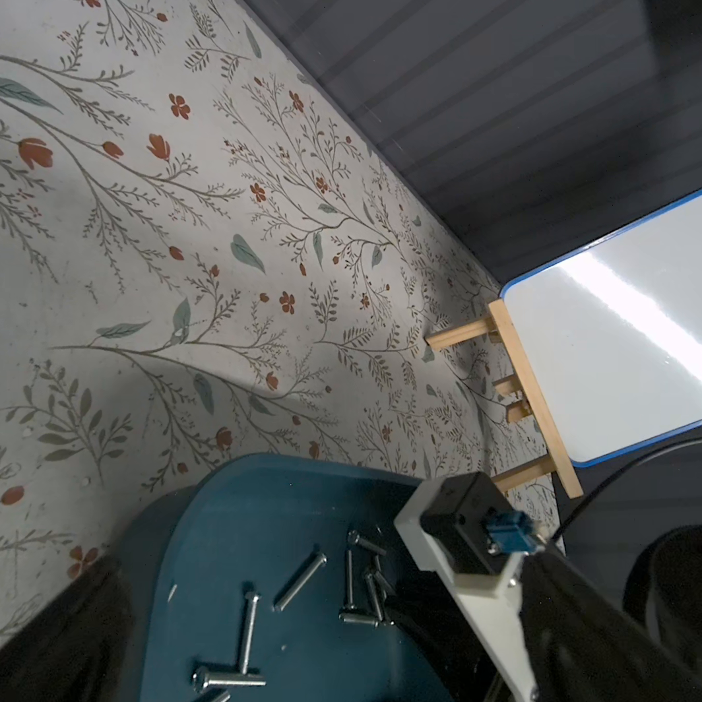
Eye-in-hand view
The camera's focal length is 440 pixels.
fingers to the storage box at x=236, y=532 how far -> It's 155 mm.
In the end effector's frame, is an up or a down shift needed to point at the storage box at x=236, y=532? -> It's down.
